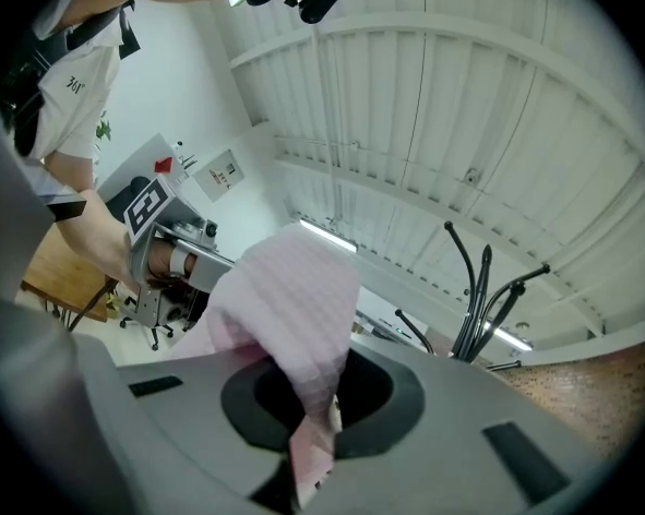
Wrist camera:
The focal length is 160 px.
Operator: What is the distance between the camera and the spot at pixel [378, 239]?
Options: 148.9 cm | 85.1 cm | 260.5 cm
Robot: 260.5 cm
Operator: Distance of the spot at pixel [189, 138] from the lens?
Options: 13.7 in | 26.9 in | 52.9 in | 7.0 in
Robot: 52.9 in
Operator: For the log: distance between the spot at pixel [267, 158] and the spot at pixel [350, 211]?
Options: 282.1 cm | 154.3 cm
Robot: 154.3 cm
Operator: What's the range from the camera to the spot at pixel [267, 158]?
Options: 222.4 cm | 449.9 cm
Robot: 222.4 cm
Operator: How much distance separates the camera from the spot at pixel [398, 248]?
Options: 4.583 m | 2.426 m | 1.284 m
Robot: 2.426 m
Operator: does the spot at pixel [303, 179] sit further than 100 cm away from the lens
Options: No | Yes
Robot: Yes
